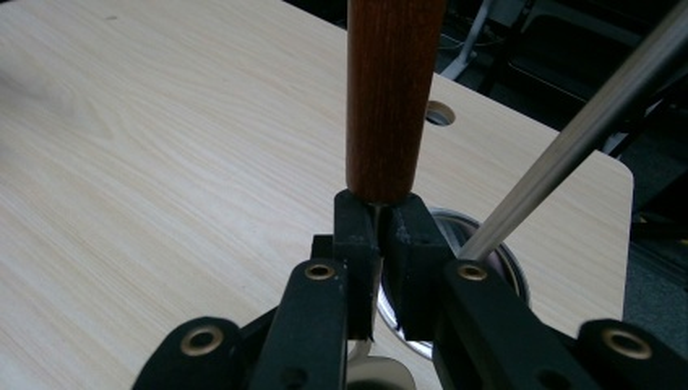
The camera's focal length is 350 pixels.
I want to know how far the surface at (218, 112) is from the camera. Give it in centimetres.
39.9 centimetres
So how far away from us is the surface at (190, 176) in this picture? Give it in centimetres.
34.2 centimetres
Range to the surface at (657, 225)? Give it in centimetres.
111.8 centimetres
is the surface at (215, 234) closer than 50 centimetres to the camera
Yes
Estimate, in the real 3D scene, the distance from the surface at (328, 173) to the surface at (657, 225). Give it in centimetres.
127.0 centimetres
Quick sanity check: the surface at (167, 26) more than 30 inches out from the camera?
No
